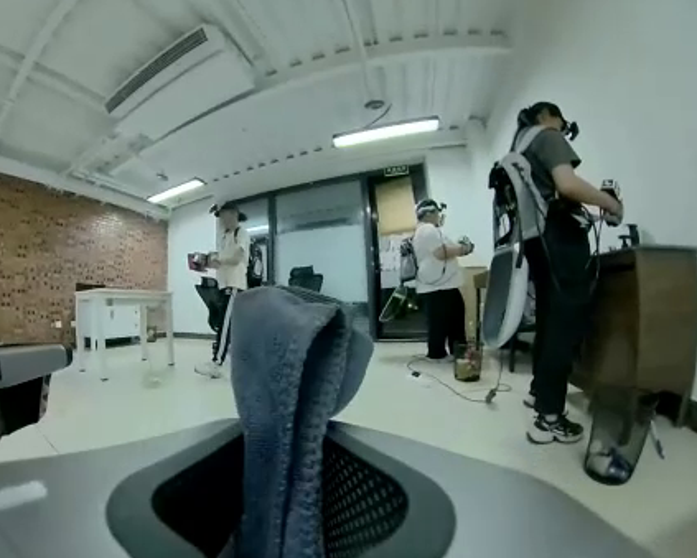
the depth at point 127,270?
3.19 meters
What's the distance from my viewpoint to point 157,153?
2.67 meters
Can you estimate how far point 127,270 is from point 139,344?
1.35 meters
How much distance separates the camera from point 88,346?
2.26 meters
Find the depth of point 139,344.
2.92 meters
